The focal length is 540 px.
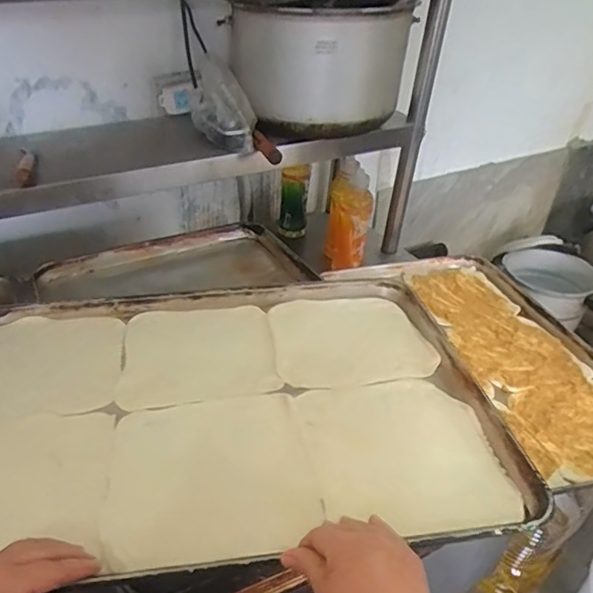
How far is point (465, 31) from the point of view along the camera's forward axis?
58.57 inches

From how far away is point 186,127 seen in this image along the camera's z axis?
1133mm

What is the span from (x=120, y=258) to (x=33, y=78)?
0.427 metres

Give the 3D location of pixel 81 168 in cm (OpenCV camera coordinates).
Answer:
(-37.3, -22.0, 91.8)

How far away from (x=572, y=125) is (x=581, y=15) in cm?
38.0

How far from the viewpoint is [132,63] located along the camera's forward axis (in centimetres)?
109.3

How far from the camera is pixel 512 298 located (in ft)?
3.776

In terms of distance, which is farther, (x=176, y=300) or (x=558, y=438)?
(x=558, y=438)

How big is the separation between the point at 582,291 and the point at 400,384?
1.328 metres

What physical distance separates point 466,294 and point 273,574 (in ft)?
2.747

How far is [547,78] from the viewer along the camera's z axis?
180.4 cm

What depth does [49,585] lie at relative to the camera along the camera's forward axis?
0.365m

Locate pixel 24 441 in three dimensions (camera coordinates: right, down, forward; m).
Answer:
(-0.284, 0.151, 0.524)

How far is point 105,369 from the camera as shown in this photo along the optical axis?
0.617 metres

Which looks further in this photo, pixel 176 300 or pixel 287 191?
pixel 287 191

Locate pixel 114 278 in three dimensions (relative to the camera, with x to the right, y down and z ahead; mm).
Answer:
(-306, -30, 878)

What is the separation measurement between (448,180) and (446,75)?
0.324 metres

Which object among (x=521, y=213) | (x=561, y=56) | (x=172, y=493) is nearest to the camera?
(x=172, y=493)

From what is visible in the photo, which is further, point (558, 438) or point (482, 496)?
point (558, 438)

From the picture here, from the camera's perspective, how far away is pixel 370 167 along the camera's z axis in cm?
153.9

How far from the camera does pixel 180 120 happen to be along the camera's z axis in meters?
1.132

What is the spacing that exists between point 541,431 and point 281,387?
456 millimetres

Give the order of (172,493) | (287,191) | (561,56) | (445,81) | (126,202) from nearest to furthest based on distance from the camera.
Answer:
(172,493)
(126,202)
(287,191)
(445,81)
(561,56)
